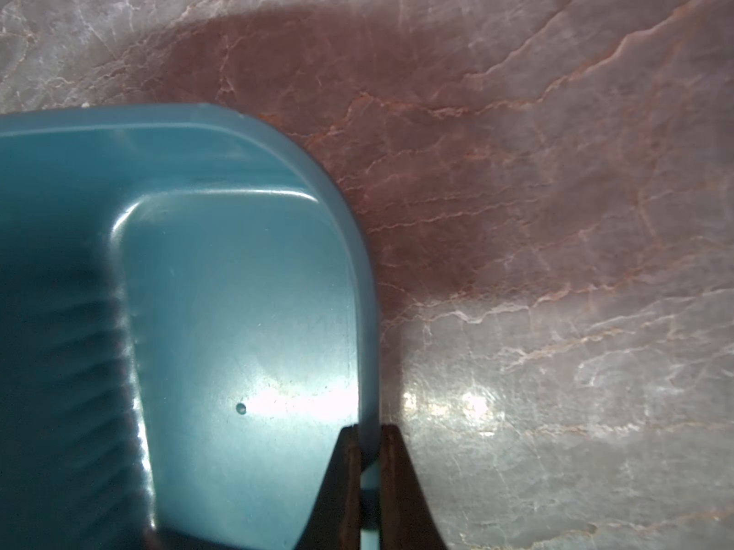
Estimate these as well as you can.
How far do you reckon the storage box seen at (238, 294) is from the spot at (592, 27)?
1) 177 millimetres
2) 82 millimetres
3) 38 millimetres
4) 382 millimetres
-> 1
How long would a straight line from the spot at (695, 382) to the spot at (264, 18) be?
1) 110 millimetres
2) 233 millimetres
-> 2
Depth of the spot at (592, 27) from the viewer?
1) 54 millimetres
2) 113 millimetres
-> 2
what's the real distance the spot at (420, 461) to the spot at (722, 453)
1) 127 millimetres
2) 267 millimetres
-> 1
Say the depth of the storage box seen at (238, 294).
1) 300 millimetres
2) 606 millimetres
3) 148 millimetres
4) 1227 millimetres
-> 3
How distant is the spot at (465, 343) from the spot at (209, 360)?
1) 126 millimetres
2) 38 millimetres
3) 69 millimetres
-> 1
